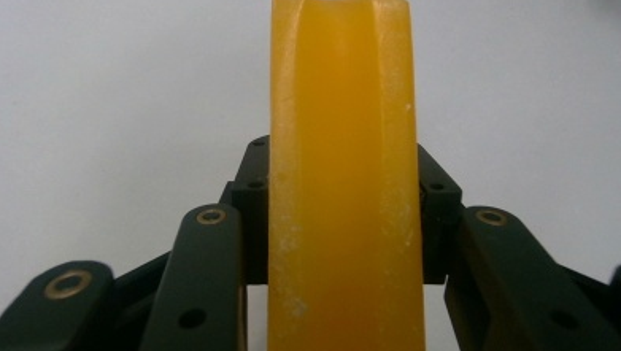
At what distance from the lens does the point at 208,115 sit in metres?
0.187

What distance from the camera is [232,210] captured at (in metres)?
0.081

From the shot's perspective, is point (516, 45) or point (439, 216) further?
point (516, 45)

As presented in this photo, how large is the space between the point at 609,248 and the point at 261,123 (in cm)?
19.9

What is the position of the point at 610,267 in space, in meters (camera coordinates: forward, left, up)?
(0.181, -0.158, -0.049)

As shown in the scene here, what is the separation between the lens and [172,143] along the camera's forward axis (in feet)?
0.595

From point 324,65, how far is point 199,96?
14.0 centimetres

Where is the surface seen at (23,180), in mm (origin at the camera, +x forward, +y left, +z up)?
(170, 143, -2)

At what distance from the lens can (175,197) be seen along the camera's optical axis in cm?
17.4

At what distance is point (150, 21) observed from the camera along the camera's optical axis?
0.200 m

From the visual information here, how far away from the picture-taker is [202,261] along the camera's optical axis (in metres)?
0.064

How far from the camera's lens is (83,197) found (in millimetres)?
170

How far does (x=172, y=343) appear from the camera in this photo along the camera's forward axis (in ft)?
0.156

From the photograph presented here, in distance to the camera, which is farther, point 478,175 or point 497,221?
point 478,175

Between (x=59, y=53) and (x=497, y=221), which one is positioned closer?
(x=497, y=221)

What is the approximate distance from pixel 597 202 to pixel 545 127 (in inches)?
1.95

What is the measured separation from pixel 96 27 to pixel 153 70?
1.76 inches
